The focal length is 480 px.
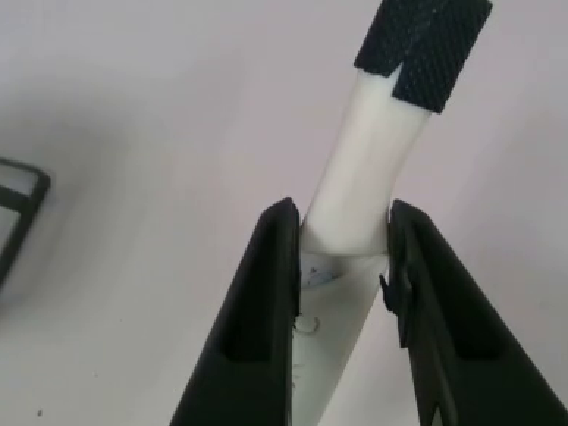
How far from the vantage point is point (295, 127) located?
0.940 feet

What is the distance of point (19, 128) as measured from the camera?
326mm

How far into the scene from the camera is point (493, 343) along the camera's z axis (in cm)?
7.8

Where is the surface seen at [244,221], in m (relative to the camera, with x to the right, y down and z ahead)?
(-0.023, 0.005, 0.272)

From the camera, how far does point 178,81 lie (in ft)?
1.031

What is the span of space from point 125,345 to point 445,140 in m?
0.209

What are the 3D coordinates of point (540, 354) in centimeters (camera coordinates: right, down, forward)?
(12.3, 6.8, 22.0)

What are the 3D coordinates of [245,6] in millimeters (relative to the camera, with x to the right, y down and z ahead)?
(-26, -138, 326)

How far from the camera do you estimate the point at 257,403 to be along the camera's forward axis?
0.068 m

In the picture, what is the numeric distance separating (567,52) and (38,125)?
13.06 inches

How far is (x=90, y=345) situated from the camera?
26.4cm

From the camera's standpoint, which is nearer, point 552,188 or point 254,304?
point 254,304

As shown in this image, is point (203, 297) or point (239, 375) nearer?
point (239, 375)

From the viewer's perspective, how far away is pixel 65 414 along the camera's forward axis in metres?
0.253

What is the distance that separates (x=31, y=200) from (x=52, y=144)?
0.041 meters

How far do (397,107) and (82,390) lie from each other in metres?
0.233

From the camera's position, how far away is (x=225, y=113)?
29.9cm

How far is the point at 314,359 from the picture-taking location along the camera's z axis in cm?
12.8

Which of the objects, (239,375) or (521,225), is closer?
(239,375)

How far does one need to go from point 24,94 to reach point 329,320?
0.304 m

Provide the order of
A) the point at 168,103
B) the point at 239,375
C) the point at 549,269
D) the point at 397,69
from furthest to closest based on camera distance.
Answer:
the point at 168,103, the point at 549,269, the point at 397,69, the point at 239,375

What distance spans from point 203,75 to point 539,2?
0.698ft

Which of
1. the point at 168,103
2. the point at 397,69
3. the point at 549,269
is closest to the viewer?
the point at 397,69
